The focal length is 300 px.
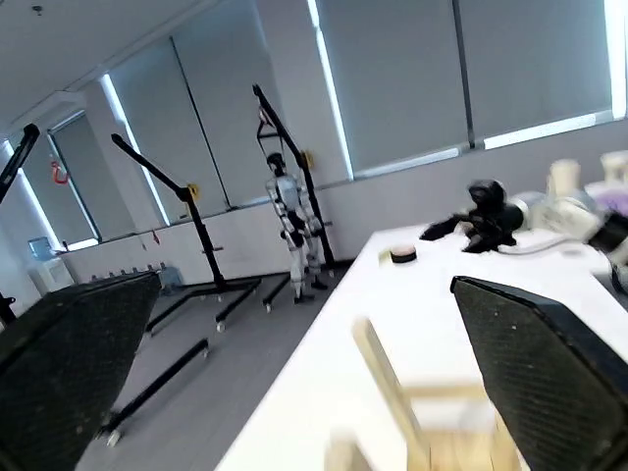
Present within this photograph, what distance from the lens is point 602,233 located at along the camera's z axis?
427mm

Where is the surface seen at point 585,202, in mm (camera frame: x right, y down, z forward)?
(415, -84, 455)

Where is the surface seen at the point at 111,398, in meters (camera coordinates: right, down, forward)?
(-0.050, 0.035, 0.074)

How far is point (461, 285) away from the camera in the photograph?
9.3 cm

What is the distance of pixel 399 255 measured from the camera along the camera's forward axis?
1.062 metres

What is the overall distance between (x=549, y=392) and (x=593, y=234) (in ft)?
1.727

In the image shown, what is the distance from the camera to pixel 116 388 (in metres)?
0.076

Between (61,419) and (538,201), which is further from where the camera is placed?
(538,201)

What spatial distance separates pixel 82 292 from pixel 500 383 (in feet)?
0.331

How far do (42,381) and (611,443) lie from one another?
3.74 inches

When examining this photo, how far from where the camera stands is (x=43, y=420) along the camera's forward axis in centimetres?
5.3

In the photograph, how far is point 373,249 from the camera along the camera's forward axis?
52.10 inches

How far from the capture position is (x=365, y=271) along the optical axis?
1.111 m

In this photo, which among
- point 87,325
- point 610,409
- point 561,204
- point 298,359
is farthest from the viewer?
point 298,359

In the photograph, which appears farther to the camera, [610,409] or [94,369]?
[94,369]

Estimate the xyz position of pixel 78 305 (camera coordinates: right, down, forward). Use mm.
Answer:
(-50, 10, 64)

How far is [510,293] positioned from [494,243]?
49.7 cm

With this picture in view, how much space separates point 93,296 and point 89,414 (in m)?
0.026

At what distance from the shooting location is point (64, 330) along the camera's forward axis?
59 mm

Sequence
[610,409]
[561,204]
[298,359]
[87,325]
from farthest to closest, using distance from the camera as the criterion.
[298,359] → [561,204] → [87,325] → [610,409]

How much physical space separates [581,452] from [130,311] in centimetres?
10.2

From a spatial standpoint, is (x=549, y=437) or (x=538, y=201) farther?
(x=538, y=201)

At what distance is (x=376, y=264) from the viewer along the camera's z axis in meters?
1.145
